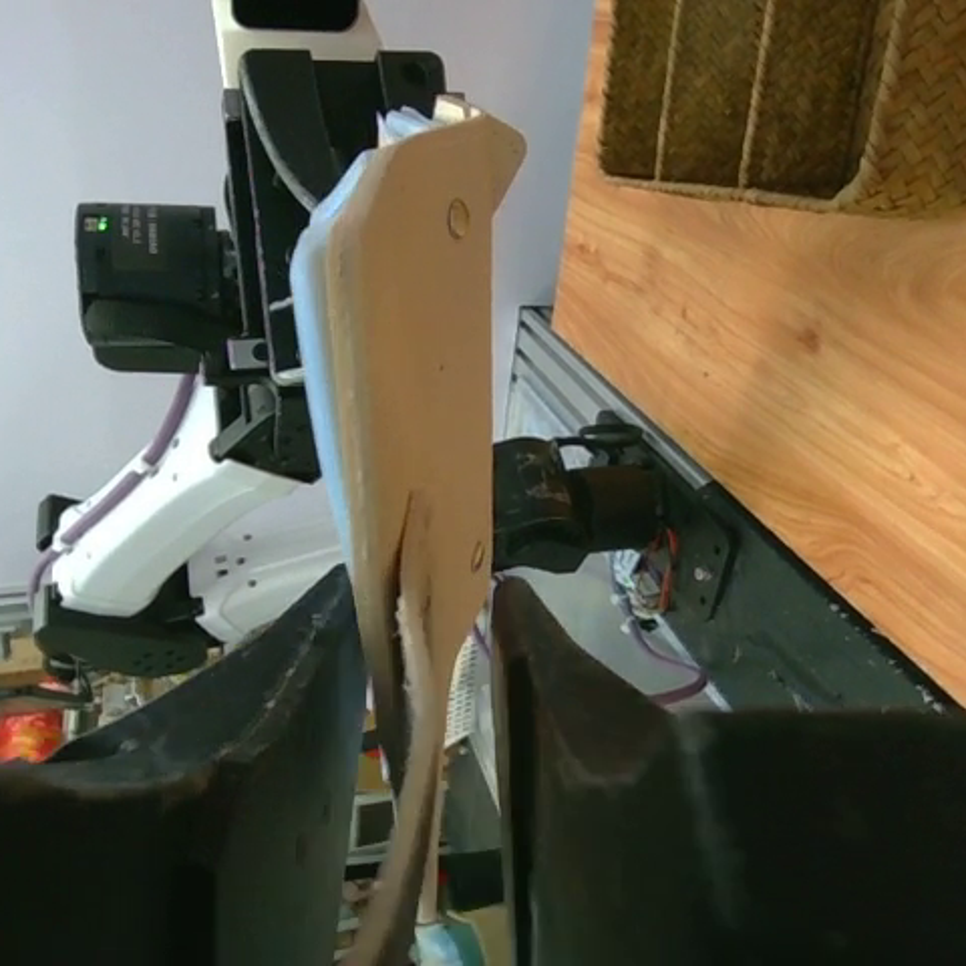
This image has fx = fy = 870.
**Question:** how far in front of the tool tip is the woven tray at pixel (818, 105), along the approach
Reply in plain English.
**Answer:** The along-axis distance from the fingertips to the woven tray at pixel (818, 105) works out to 13 inches.

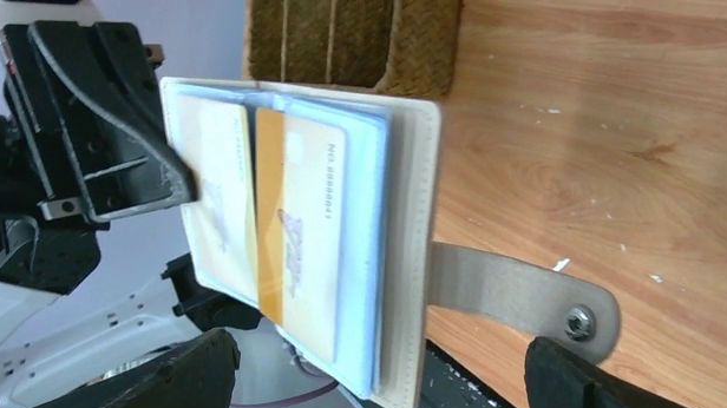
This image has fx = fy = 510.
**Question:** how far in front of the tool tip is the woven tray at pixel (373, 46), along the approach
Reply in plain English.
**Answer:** The along-axis distance from the fingertips to the woven tray at pixel (373, 46) works out to 14 inches.

